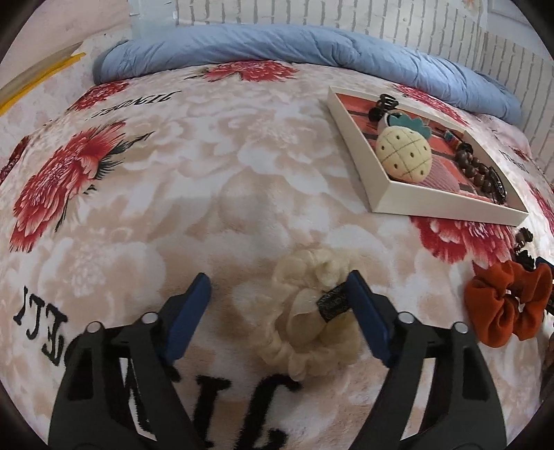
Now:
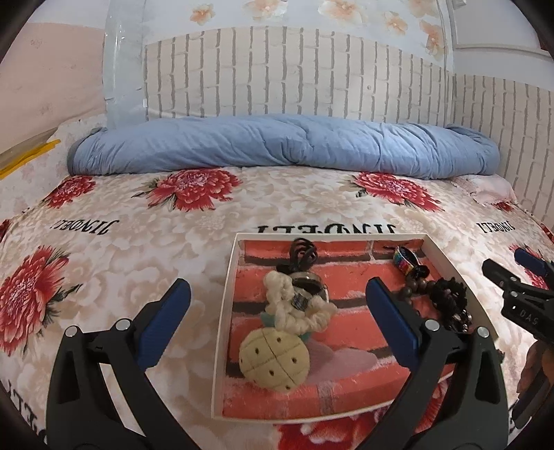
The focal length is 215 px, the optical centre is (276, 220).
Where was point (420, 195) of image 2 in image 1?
[452, 113]
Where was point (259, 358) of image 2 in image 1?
[400, 143]
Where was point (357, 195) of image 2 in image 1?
[403, 95]
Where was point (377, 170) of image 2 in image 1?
[414, 86]
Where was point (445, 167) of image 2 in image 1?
[472, 101]
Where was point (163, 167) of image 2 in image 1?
[211, 59]
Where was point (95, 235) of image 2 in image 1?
[154, 103]
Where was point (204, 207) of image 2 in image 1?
[273, 80]
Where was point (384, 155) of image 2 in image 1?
[421, 74]
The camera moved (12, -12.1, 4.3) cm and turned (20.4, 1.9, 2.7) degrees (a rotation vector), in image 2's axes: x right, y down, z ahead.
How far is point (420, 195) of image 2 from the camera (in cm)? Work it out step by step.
Same point in image 1: (452, 113)
Lens distortion: too large to triangulate
Depth ≈ 52.8 cm
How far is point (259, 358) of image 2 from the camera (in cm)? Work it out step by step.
Same point in image 1: (400, 143)
Lens distortion: too large to triangulate
Depth ≈ 14.2 cm
